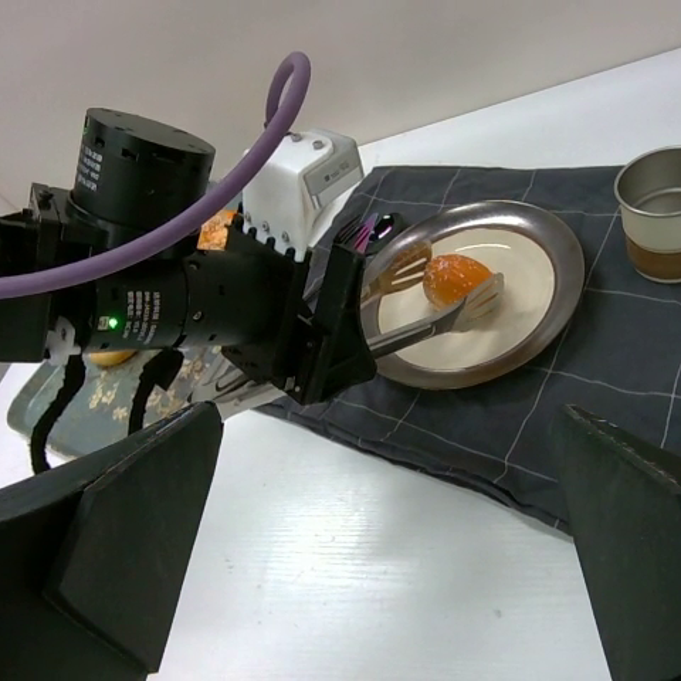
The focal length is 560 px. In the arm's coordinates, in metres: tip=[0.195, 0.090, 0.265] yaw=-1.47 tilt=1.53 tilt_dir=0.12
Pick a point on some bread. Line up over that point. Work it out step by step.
Bread: at (453, 277)
Where the gripper would land: (557, 624)
Offset right in the picture ~ -0.032 m
Offset up in the picture ~ 0.265 m
Picture right, in the arm's axes = (cos(yaw), sin(yaw)) = (cos(-1.47), sin(-1.47)) = (0.101, -0.995)
Picture up, in the arm's axes = (-sin(yaw), cos(yaw)) = (0.995, 0.101)
Move = offset right * picture right + offset up * picture up = -0.032 * (0.101, -0.995) + 0.265 * (0.995, 0.101) = (0.260, 0.059) m
New position = tip + move = (0.195, 0.090) + (0.260, 0.059) = (0.455, 0.149) m
Distance to move = sqrt(0.260**2 + 0.059**2) = 0.267 m
Lined up before the move (within 0.02 m)? 0.267 >= 0.02, so no
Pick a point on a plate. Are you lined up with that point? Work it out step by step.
Plate: at (556, 284)
Where the gripper would land: (557, 624)
Offset right in the picture ~ 0.049 m
Offset up in the picture ~ 0.254 m
Picture right, in the arm's axes = (cos(yaw), sin(yaw)) = (cos(-1.47), sin(-1.47)) = (0.101, -0.995)
Picture up, in the arm's axes = (-sin(yaw), cos(yaw)) = (0.995, 0.101)
Move = offset right * picture right + offset up * picture up = 0.049 * (0.101, -0.995) + 0.254 * (0.995, 0.101) = (0.258, -0.023) m
New position = tip + move = (0.195, 0.090) + (0.258, -0.023) = (0.453, 0.067) m
Distance to move = sqrt(0.258**2 + (-0.023)**2) = 0.259 m
Lined up (within 0.02 m)? 0.259 >= 0.02, so no
